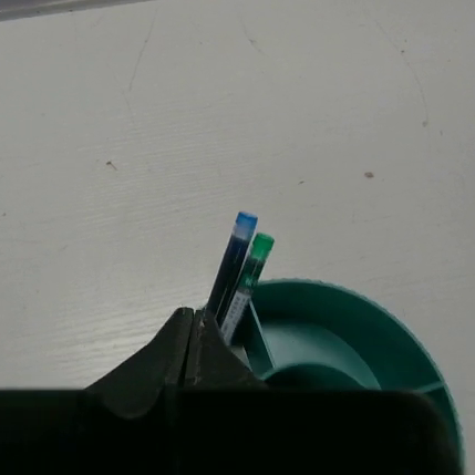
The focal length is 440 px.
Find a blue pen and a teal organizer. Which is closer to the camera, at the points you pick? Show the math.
Blue pen: pixel (246, 221), depth ≈ 19.5 cm
Teal organizer: pixel (310, 334), depth ≈ 27.4 cm
Comparison: 19.5 < 27.4
Answer: blue pen
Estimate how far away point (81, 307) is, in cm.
30.8
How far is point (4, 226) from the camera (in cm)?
32.6
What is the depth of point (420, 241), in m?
0.330
